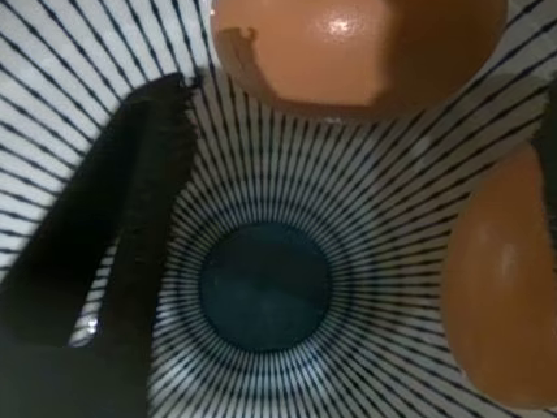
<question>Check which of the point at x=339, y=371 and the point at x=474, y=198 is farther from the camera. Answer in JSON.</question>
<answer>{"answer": "point at x=339, y=371"}</answer>
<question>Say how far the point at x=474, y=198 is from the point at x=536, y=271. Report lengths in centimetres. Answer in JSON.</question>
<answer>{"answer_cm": 2.2}</answer>
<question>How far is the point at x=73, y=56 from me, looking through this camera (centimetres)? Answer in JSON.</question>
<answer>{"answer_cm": 19.3}</answer>
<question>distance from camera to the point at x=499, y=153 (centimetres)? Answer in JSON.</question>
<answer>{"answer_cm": 20.0}</answer>
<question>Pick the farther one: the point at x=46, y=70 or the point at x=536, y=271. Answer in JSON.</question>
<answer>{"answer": "point at x=46, y=70"}</answer>
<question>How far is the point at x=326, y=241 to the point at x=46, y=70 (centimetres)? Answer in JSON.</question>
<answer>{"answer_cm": 7.6}</answer>
